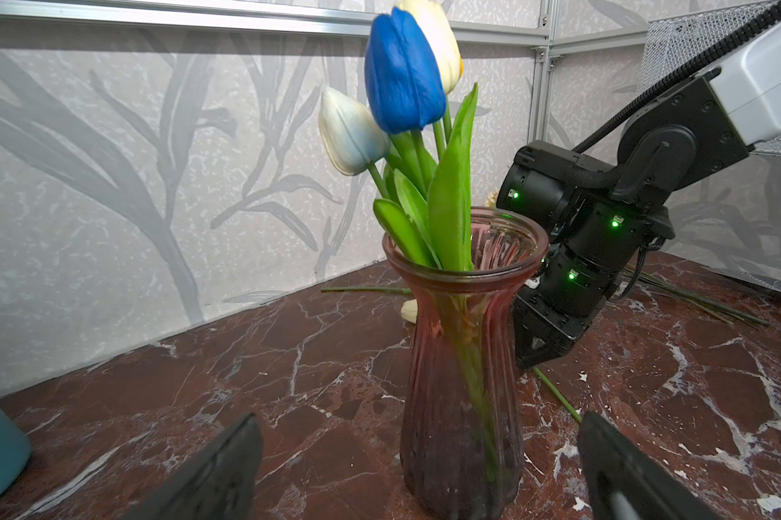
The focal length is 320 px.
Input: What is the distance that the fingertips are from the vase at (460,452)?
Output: The vase at (460,452) sits 15.3cm from the gripper's fingertips.
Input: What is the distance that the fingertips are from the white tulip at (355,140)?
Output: The white tulip at (355,140) sits 13.3cm from the gripper's fingertips.
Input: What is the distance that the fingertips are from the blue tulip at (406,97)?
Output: The blue tulip at (406,97) sits 10.6cm from the gripper's fingertips.
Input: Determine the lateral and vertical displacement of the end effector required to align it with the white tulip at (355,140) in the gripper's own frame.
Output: To line the gripper up with the white tulip at (355,140) in its own frame, it should move 3.4cm left and 5.8cm up.
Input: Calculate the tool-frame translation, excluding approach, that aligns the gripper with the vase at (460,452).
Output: Aligning the claw with the vase at (460,452) in the gripper's own frame takes 2.9cm right and 13.1cm down.
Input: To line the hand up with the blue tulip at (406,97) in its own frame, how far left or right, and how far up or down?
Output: To center the blue tulip at (406,97) on the tool axis, the gripper moves 0.5cm left and 8.1cm up.
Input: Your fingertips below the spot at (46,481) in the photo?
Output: No.
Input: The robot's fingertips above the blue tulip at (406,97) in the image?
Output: No.
